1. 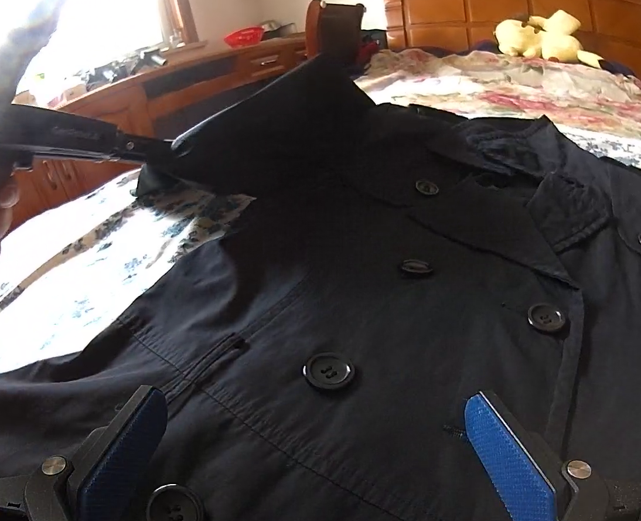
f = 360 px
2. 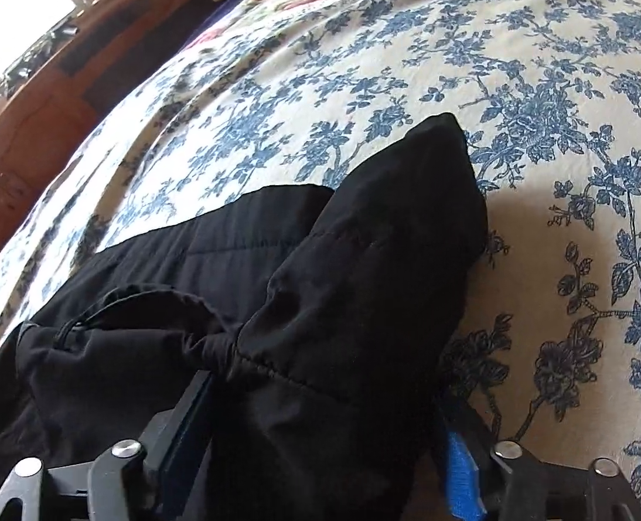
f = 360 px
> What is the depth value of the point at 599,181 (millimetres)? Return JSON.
{"estimate_mm": 130}
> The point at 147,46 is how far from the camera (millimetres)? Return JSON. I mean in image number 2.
{"estimate_mm": 1067}
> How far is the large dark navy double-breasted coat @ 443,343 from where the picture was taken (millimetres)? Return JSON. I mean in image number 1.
{"estimate_mm": 174}
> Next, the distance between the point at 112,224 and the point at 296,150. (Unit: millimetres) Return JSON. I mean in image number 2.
{"estimate_mm": 196}
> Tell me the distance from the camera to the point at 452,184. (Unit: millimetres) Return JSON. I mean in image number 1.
{"estimate_mm": 336}
